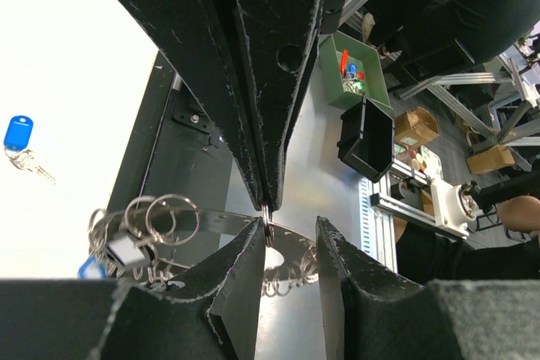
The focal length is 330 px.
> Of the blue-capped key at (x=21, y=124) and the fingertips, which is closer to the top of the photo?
the blue-capped key at (x=21, y=124)
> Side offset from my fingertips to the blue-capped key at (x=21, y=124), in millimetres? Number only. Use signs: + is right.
-337
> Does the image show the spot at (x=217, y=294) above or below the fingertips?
below
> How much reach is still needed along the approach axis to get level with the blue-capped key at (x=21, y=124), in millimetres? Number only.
226
